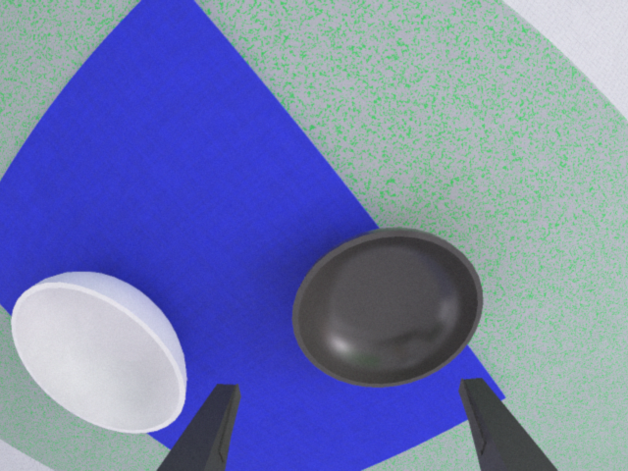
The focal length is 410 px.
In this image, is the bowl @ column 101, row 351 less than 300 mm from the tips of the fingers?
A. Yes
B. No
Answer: A
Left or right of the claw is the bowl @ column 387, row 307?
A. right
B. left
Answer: A
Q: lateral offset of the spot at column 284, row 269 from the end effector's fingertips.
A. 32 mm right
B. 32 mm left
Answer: B
